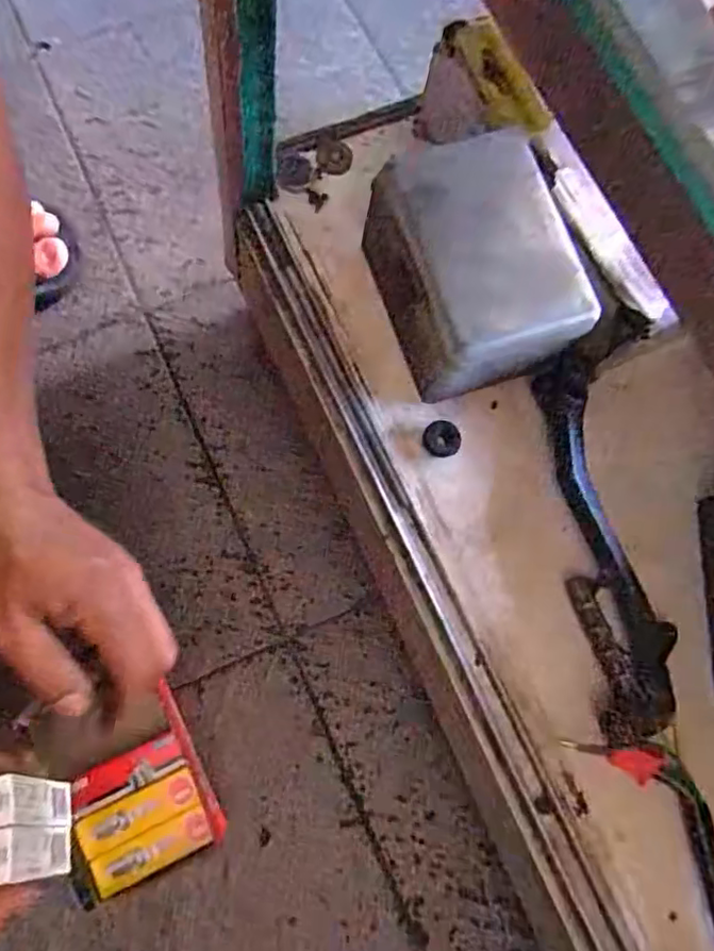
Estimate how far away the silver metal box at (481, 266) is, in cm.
34.0
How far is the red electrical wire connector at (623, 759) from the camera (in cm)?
30.9
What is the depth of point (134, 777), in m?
0.429
